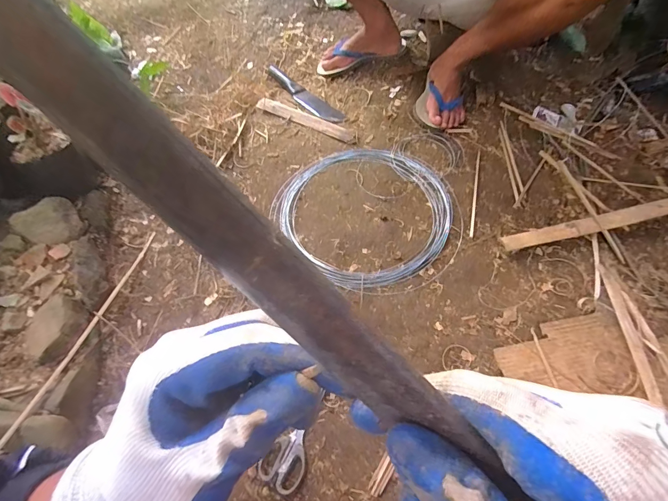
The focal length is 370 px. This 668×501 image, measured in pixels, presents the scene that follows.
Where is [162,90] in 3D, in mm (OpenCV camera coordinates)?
(-524, -486, 1131)

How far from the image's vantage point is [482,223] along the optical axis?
78.6 centimetres

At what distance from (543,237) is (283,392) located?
73.6 centimetres

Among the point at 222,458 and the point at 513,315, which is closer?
the point at 222,458

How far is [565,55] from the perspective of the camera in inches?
40.43

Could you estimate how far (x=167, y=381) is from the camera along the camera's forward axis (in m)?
0.15

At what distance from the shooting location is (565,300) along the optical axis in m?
0.69

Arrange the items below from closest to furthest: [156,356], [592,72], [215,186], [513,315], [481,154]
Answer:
1. [215,186]
2. [156,356]
3. [513,315]
4. [481,154]
5. [592,72]

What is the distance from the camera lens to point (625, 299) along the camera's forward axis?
683mm

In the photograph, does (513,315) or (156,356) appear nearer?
(156,356)

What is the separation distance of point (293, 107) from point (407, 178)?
388mm

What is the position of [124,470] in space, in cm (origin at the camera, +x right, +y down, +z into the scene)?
(-8.7, 9.2, 15.5)

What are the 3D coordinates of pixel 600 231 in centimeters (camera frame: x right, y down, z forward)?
(52.9, -3.9, 73.6)

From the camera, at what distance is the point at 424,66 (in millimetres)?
1019

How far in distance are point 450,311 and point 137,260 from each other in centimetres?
67.7

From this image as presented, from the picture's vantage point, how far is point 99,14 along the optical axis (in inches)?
49.29

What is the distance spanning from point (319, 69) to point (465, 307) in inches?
30.33

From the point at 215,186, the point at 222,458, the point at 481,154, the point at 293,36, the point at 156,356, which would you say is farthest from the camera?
the point at 293,36

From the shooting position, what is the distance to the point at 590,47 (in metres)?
1.01

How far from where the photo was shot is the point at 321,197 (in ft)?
2.79

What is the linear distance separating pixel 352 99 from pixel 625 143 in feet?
2.21

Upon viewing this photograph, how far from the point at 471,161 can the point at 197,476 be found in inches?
33.69

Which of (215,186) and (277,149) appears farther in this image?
(277,149)
